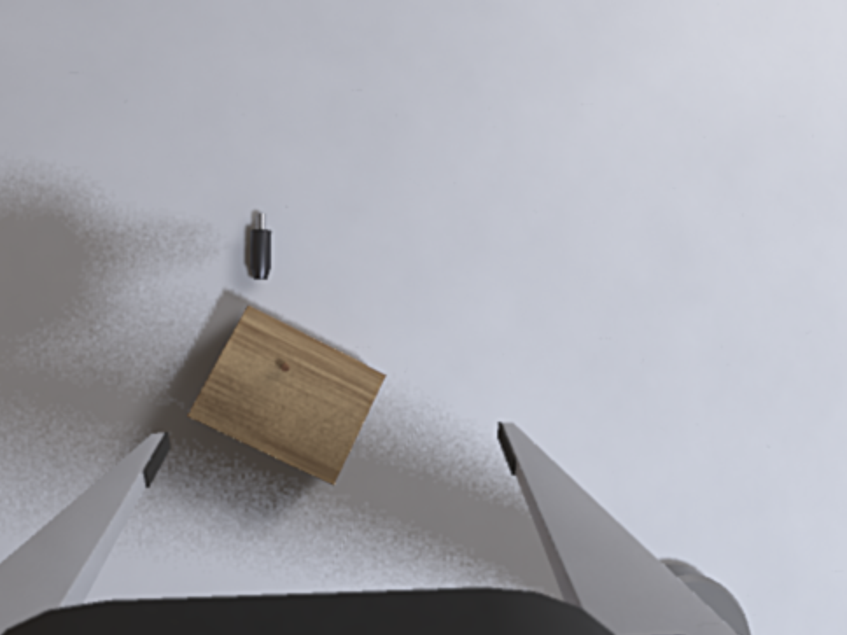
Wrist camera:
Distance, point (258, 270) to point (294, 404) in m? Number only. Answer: 0.082
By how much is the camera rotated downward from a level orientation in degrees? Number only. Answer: 74
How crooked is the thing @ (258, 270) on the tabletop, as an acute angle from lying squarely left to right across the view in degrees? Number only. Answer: 89
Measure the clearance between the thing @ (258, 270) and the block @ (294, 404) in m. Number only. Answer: 0.017
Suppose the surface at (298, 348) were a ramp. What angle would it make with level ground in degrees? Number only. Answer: 0
